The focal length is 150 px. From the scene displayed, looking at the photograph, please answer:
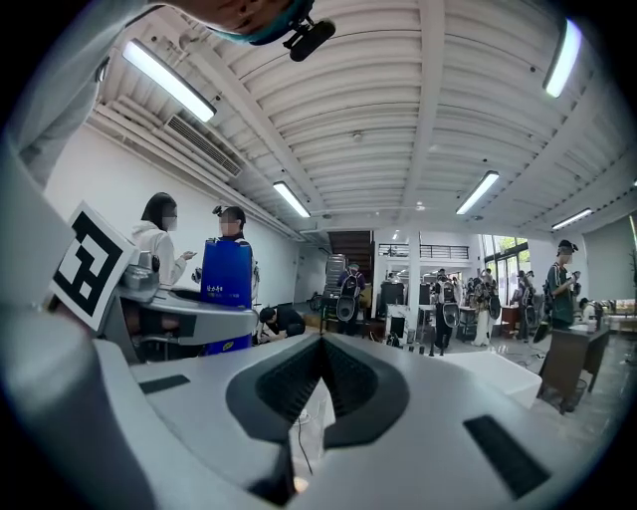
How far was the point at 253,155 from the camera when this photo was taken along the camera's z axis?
188.6 cm

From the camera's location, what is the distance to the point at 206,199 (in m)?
2.164

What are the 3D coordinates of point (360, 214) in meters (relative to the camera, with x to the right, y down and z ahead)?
(0.988, -1.090, 3.749)

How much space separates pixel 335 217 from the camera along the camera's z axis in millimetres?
4003

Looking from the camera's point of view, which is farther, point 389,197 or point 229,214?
point 389,197

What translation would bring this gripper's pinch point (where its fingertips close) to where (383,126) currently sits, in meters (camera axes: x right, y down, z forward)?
(0.698, -1.535, 1.207)

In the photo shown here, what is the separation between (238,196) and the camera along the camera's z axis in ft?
7.769

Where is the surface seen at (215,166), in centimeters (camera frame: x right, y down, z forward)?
(-158.1, -132.7, 174.4)

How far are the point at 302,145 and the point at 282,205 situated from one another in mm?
1848

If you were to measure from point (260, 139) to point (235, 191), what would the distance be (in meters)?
1.049

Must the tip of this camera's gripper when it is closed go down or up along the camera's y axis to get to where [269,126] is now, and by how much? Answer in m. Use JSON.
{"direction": "up", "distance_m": 1.535}

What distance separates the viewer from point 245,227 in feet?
10.129

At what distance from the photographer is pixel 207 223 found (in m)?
2.256

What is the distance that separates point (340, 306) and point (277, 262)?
95.72 inches

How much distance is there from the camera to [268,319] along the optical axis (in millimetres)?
2082

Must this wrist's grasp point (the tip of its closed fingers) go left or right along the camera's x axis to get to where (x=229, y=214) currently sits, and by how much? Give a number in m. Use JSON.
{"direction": "left", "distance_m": 0.788}

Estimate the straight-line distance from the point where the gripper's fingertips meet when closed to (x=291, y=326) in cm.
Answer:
230.5

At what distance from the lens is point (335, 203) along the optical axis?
325.6cm

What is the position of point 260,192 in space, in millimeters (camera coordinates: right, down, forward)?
(-1328, -1363, 2923)

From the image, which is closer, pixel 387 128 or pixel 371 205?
pixel 387 128

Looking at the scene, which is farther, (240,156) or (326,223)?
(326,223)

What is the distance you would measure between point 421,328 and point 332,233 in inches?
139.01

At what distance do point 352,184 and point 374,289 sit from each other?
252.3cm

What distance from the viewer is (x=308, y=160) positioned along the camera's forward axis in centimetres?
202.7

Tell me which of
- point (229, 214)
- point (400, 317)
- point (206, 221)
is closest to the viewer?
point (229, 214)

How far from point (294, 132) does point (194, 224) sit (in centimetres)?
210.1

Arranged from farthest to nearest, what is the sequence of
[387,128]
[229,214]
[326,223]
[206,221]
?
[326,223] → [206,221] → [387,128] → [229,214]
